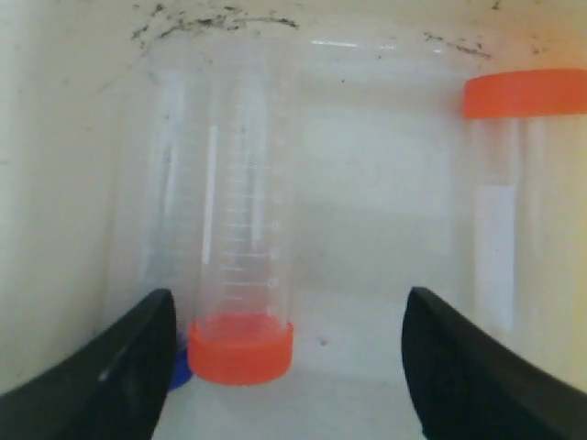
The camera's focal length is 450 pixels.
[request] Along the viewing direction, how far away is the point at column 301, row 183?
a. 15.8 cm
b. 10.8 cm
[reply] a
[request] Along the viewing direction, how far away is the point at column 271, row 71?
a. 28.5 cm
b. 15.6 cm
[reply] b
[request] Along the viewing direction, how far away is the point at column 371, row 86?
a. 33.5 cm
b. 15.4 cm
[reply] b
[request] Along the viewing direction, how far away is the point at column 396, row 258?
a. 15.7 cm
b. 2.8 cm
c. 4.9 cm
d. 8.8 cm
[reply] a
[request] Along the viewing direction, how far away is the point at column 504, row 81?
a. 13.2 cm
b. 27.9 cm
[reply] a
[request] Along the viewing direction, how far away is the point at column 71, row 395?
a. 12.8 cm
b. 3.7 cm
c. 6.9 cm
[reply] c
